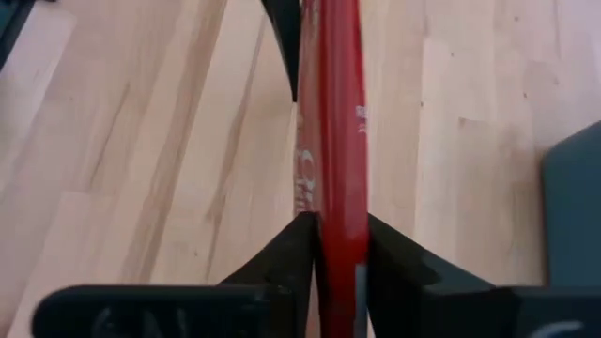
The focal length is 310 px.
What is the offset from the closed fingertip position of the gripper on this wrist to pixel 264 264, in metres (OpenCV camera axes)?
(-0.019, 0.002, -0.043)

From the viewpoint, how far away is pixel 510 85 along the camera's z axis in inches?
13.99

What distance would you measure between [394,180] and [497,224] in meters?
0.12

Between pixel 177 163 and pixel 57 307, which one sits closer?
pixel 57 307

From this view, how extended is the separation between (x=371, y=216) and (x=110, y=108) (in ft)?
0.94

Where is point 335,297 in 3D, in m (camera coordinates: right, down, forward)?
(0.009, 0.033, 0.078)

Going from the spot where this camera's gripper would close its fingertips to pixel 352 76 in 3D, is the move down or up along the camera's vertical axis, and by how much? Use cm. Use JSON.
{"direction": "up", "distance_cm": 4.3}

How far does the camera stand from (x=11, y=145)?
26.8 cm

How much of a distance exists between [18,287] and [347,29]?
0.32 m

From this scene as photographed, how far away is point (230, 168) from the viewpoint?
28.8cm

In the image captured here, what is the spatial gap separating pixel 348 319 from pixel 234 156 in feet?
0.77

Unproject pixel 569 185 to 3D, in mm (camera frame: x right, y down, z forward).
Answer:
(259, 14, 290)

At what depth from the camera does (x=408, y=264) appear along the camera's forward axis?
6.7cm

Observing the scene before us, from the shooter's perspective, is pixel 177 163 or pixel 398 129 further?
pixel 398 129

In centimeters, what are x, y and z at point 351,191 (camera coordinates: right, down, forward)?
(1.3, 0.5, 7.7)

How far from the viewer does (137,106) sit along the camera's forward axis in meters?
0.29

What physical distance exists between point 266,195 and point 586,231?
0.29 m

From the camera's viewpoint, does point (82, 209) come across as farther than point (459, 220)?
No

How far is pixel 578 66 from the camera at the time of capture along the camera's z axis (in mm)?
376

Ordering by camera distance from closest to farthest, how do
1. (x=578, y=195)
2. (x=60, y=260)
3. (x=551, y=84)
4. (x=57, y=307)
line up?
(x=57, y=307), (x=60, y=260), (x=578, y=195), (x=551, y=84)

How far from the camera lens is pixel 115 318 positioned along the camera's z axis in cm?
3.6

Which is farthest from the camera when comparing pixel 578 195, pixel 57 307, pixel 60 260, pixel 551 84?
pixel 551 84

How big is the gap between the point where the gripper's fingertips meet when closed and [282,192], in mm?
182

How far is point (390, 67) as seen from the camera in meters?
0.34

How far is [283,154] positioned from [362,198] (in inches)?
8.84

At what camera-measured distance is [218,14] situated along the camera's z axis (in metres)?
0.33

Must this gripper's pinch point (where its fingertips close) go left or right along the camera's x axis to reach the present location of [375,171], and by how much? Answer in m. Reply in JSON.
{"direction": "right", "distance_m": 0.063}
